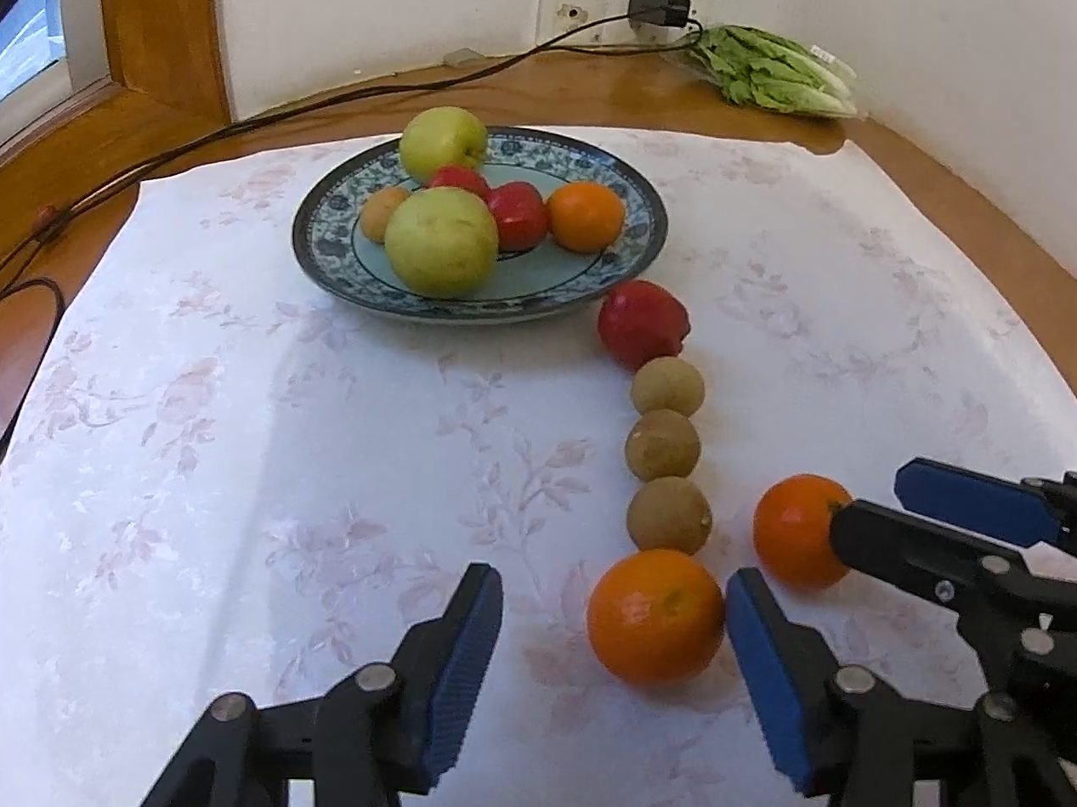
Between the red fruit at (x=643, y=322) and the bagged lettuce, which is tinier in actual size?
a: the red fruit b: the bagged lettuce
a
Measured against the pale floral cloth at (x=292, y=458), does the red fruit at (x=643, y=322) sit left or right in the frame?
a: right b: left
a
In comparison with the pale floral cloth at (x=292, y=458), is the blue-patterned plate at (x=624, y=262) positioned left or right in the photo?
a: left b: right
b
Compared to the pale floral cloth at (x=292, y=458), is the orange at (x=655, y=615) more to the left or to the right in this photo?
a: right b: left
a
